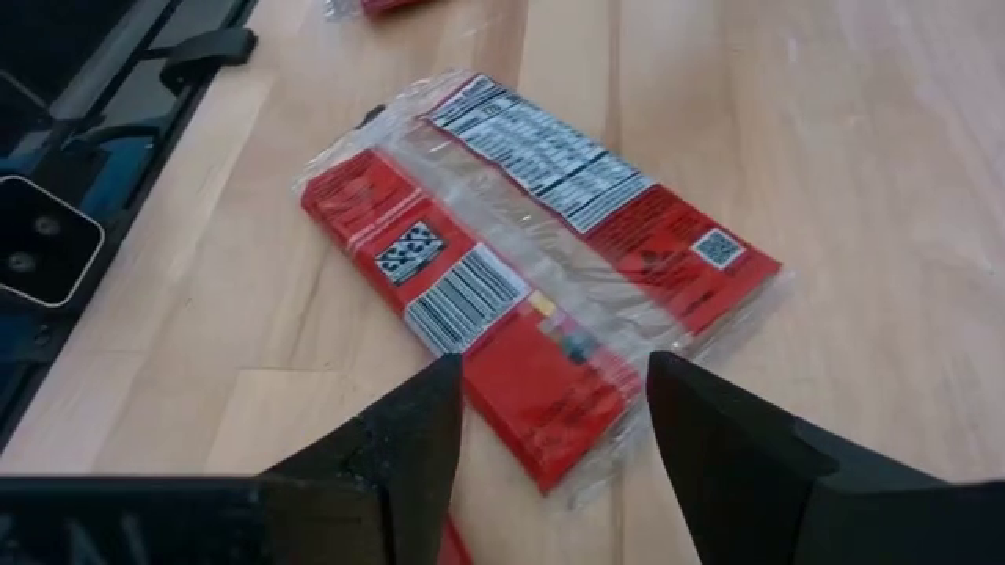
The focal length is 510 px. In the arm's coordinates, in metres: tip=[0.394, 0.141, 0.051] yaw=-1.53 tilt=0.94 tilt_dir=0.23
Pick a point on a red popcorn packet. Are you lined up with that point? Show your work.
Red popcorn packet: at (553, 386)
Where the gripper would land if it went straight down: (576, 423)
Error right in the picture: about -0.007 m
Error up in the picture: about 0.011 m
Picture right, in the arm's axes = (cos(yaw), sin(yaw)) = (cos(-1.53), sin(-1.53)) = (0.041, -0.999)
Picture up, in the arm's axes = (-sin(yaw), cos(yaw)) = (0.999, 0.041)
Move = error right * picture right + error up * picture up = -0.007 * (0.041, -0.999) + 0.011 * (0.999, 0.041) = (0.011, 0.007) m
Goal = tip + move = (0.394, 0.141) + (0.011, 0.007) = (0.405, 0.148) m
Distance to move = sqrt(0.011^2 + 0.007^2) = 0.013 m
Lined up (within 0.02 m)? 0.013 < 0.02, so yes
